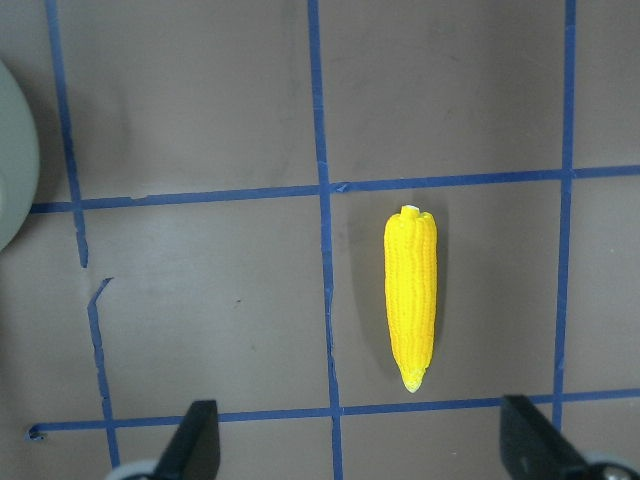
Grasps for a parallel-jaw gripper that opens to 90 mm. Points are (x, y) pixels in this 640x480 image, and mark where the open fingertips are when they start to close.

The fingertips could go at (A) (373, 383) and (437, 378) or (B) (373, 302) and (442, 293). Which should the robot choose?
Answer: B

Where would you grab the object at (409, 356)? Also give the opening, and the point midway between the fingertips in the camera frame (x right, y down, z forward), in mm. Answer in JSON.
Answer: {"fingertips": [[374, 300], [441, 299]], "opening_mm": 66, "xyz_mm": [86, 58, 458]}

